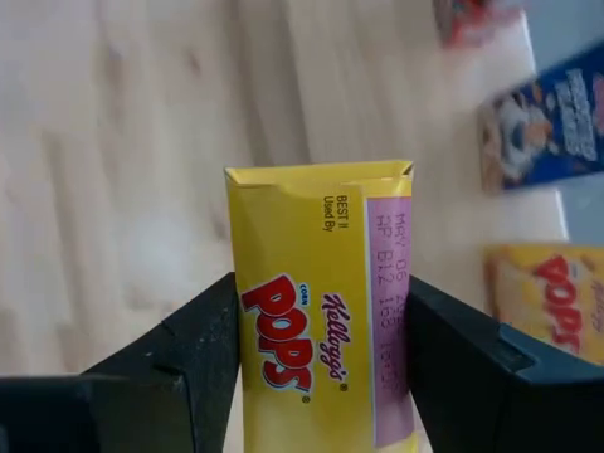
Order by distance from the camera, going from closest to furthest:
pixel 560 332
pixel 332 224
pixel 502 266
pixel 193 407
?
pixel 193 407 → pixel 332 224 → pixel 560 332 → pixel 502 266

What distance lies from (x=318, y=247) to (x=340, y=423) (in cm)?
3.9

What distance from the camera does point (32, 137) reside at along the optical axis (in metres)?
0.321

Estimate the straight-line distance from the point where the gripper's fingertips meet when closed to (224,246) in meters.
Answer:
0.243

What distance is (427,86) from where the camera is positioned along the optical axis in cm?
32.7

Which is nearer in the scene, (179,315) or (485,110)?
(179,315)

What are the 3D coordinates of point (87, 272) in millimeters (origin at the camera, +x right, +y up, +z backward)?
(-173, -37, -323)

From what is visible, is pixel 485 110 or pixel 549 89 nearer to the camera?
pixel 549 89

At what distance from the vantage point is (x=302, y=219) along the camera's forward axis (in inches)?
3.39

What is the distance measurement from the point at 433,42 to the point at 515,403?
330 mm

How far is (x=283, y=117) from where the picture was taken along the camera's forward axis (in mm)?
353

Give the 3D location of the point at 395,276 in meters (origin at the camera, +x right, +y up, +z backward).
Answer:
(0.020, -0.011, -0.089)

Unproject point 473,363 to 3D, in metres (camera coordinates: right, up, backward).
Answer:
(0.028, -0.022, -0.068)

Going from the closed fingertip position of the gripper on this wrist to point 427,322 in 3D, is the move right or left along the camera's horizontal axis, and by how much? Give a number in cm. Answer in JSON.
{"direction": "right", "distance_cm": 1.8}

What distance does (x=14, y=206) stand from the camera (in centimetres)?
31.7

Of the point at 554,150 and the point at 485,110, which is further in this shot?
the point at 485,110

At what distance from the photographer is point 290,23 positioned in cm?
31.4

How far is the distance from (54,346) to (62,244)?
81 mm

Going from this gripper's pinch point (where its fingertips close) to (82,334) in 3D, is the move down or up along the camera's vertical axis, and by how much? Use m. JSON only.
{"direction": "down", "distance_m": 0.068}

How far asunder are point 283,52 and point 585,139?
238mm

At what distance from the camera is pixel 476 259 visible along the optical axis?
1.068 ft

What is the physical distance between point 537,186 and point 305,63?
0.615 feet

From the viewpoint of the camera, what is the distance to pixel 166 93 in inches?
13.34

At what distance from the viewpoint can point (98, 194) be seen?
1.073ft

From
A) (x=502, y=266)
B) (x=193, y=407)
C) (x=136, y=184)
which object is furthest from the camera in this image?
(x=136, y=184)

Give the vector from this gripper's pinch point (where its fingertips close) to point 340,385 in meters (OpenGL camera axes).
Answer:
(0.001, -0.016, 0.021)

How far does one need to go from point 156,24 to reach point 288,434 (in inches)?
13.89
